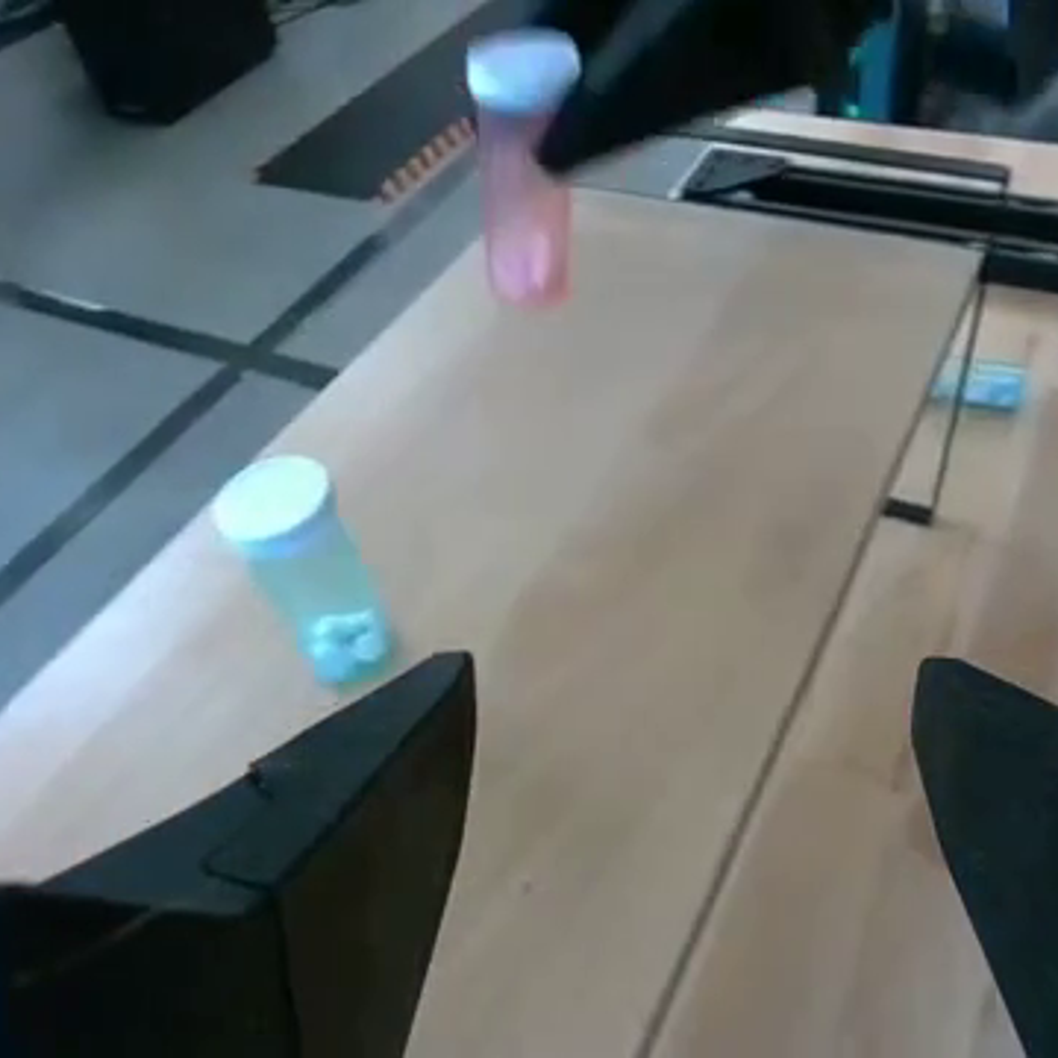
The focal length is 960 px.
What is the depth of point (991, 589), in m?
0.435
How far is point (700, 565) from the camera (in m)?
0.267
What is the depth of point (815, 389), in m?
0.313
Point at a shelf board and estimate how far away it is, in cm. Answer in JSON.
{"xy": [650, 530], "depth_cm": 27.7}
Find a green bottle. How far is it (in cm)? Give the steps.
Location: (307, 565)
Edges: (269, 598), (355, 540)
Span in the image = √((355 - 269)² + (598 - 540)²) = 104 px
Physical span ≈ 2.4 cm
Distance from the camera = focal length · physical span / span in the image = 960 · 2.4 / 104 = 22.2 cm
